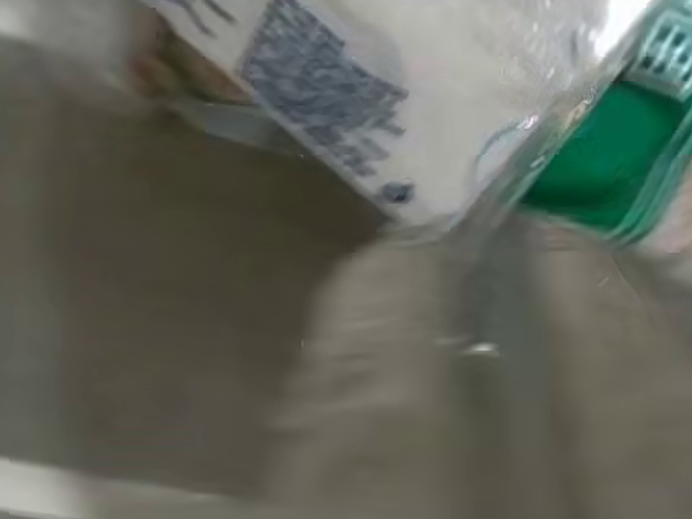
Judging from the image, how far is point (400, 101) from point (271, 78)?
[A] 12.0 cm
[B] 3.3 cm
[C] 6.2 cm
[B] 3.3 cm
In the actual world, point (57, 476) is how far from point (551, 133)?
[A] 19.7 cm
[B] 12.0 cm
[C] 32.1 cm
[D] 52.5 cm
[B] 12.0 cm
What's the z-distance of point (184, 461) from the camera?
[A] 20.7 cm
[B] 5.6 cm
[C] 10.8 cm
[D] 40.0 cm
[A] 20.7 cm
